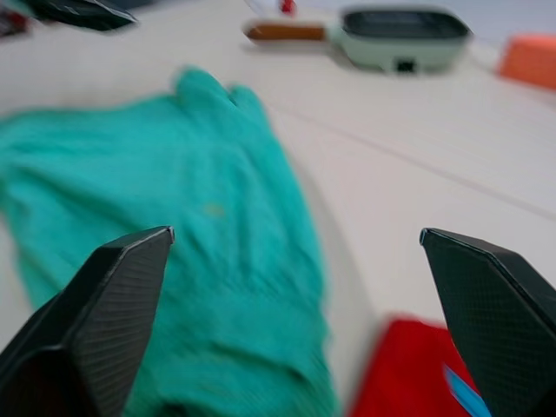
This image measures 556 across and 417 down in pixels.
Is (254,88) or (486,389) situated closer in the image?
(486,389)

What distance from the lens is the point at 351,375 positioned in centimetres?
16.4

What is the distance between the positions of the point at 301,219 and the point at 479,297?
0.511 ft

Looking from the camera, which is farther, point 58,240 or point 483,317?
point 58,240

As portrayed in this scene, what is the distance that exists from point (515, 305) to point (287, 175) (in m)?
0.206

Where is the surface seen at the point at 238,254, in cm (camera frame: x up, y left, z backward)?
(-2.9, 2.3, -20.4)

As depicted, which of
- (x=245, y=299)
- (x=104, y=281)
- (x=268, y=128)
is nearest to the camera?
(x=104, y=281)

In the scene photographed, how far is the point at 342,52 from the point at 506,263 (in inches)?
20.32

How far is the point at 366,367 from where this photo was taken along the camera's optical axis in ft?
0.551

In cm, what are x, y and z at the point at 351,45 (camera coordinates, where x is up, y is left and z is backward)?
(22.1, -10.1, -46.5)

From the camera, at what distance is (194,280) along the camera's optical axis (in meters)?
0.189

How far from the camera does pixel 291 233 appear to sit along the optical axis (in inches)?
8.62

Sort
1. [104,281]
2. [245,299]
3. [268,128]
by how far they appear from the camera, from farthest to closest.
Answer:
[268,128] > [245,299] > [104,281]

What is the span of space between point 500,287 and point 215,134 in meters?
0.279

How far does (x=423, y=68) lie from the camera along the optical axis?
46.0cm

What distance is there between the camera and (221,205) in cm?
23.7

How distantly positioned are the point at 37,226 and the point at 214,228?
12.5 centimetres

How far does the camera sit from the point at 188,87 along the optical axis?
362 millimetres

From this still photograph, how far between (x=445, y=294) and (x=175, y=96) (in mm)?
353

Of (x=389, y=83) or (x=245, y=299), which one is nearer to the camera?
(x=245, y=299)

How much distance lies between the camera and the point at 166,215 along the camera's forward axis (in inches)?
8.94

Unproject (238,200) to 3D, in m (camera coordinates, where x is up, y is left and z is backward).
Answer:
(0.005, 0.027, -0.240)

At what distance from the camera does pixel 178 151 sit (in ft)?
0.964
